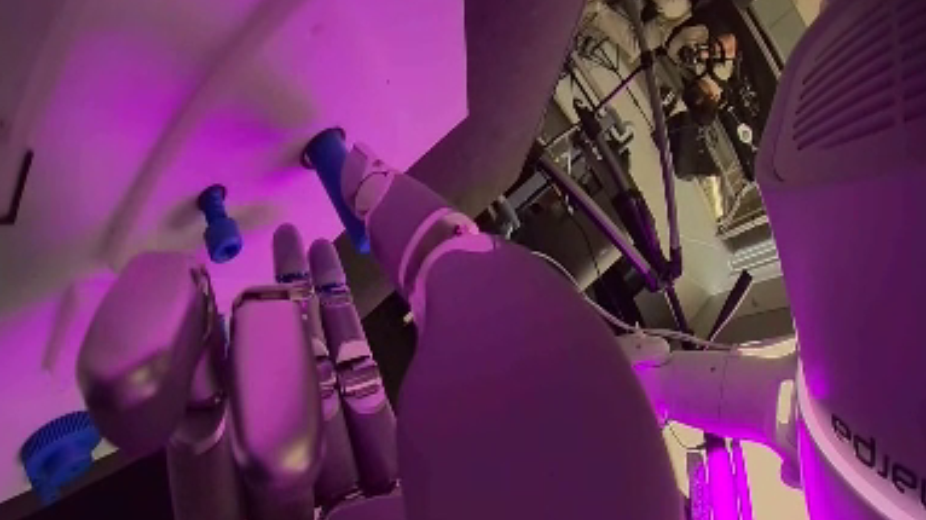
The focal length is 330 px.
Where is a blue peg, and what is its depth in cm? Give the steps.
Pixel: (218, 223)
Edge pixels: (207, 189), (230, 260)
Span in the image = √((230 - 207)² + (260 - 189)²) = 75 px
Physical span ≈ 2.5 cm
Depth = focal length × physical span / span in the image = 330 × 2.5 / 75 = 11.0 cm
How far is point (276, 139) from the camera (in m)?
0.117
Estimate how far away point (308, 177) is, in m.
0.153
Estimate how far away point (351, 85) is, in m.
0.125
